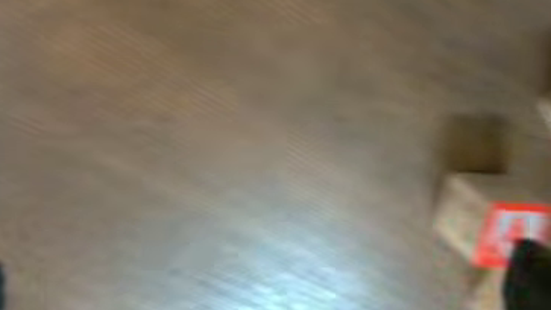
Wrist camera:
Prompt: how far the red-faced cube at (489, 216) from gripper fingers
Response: approx. 0.150 meters

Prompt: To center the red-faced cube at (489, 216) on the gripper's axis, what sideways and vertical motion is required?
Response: right: 0.104 meters, down: 0.059 meters

